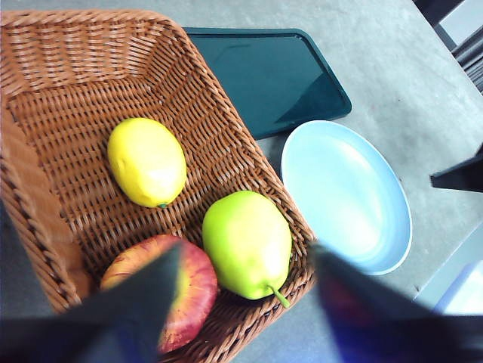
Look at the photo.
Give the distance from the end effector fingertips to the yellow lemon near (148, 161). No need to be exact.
0.16 meters
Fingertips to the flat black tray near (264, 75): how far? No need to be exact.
0.38 meters
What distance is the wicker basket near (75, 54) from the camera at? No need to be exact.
0.30 meters
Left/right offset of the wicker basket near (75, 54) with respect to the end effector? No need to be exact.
left 0.15 meters
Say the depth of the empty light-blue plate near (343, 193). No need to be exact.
0.44 meters
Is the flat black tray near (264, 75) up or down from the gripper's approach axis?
up
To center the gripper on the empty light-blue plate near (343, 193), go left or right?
right
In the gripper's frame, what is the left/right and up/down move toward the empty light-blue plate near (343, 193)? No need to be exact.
right 0.12 meters, down 0.10 meters
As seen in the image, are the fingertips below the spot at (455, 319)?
no
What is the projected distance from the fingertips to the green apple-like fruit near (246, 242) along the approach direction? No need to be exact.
0.11 meters
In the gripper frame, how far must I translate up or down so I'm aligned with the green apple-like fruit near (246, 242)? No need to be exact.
down 0.06 meters
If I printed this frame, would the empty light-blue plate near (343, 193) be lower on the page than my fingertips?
no
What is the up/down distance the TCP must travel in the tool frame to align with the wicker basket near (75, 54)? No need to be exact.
up 0.07 meters
